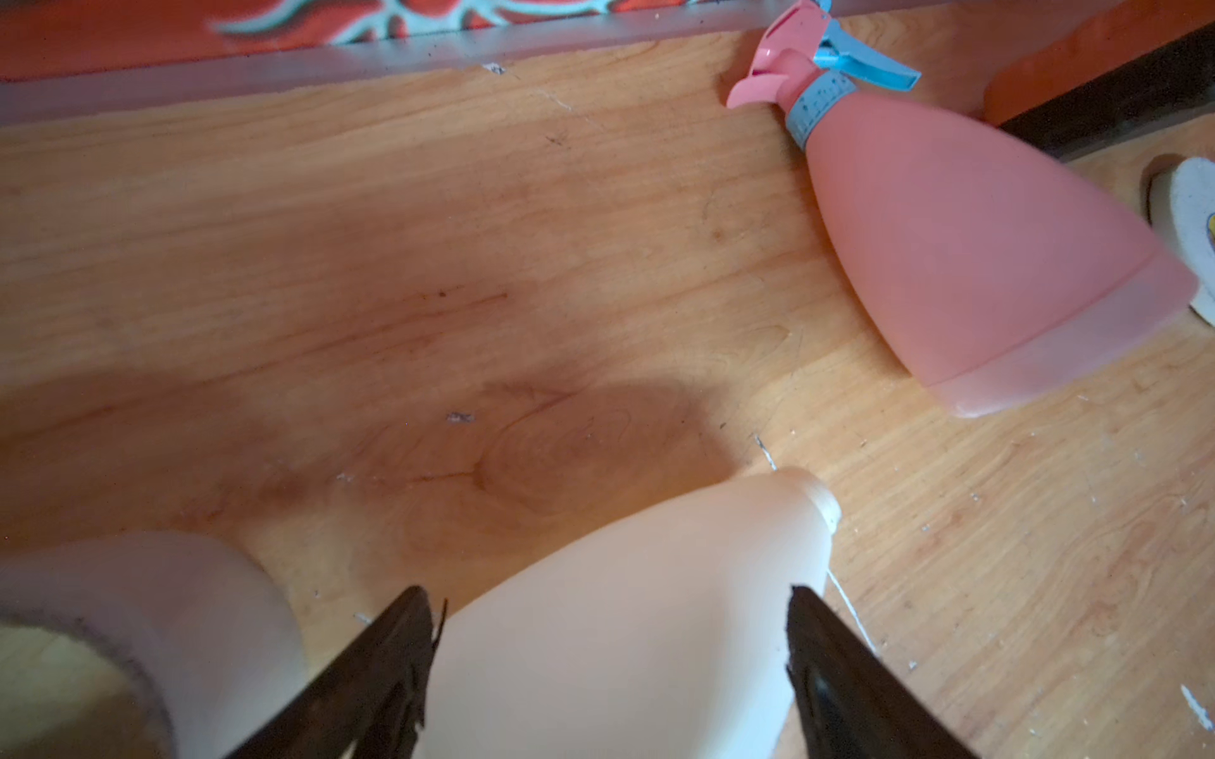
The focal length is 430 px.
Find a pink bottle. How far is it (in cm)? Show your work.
Pixel: (974, 248)
Edge pixels: (734, 86), (1108, 359)
Size in the image = sqrt((1108 - 734)**2 + (359 - 86)**2) = 463 px
Real size ~ 17.6 cm
Depth = focal length * real size / size in the image = 430 * 17.6 / 463 = 16.3 cm
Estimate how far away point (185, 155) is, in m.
0.147
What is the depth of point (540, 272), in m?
0.174
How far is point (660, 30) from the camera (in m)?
0.222
